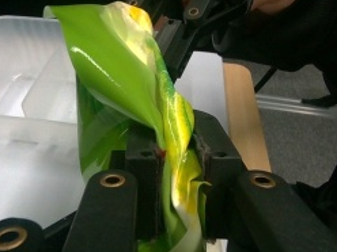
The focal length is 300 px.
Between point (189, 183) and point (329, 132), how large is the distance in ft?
4.309

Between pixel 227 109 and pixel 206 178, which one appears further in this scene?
pixel 227 109

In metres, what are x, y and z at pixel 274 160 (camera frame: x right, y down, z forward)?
(0.385, 0.126, 1.110)

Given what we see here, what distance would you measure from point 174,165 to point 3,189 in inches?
11.06

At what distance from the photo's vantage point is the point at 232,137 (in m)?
0.395

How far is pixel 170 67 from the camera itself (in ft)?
0.453

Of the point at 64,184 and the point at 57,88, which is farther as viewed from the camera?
the point at 57,88

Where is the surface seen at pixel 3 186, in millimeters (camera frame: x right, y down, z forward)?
(-176, 65, 298)

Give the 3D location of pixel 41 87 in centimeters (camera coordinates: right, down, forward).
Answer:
(-14.9, -4.6, 33.2)

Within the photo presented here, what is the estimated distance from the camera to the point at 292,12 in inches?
9.12

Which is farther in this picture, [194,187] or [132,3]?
[132,3]

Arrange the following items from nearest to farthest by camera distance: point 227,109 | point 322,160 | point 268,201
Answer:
point 268,201 < point 227,109 < point 322,160

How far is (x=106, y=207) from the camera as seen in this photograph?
62mm

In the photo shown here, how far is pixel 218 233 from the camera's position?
81mm

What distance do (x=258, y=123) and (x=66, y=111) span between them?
0.864ft

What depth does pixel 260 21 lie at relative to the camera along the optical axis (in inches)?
9.20

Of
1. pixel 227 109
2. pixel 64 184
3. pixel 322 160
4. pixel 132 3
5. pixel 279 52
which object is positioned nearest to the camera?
pixel 132 3

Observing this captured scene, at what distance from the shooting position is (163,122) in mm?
90

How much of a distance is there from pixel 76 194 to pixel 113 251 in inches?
10.66

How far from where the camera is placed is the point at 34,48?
1.287 ft

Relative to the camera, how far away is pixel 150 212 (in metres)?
0.079

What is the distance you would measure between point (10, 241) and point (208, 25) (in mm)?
125
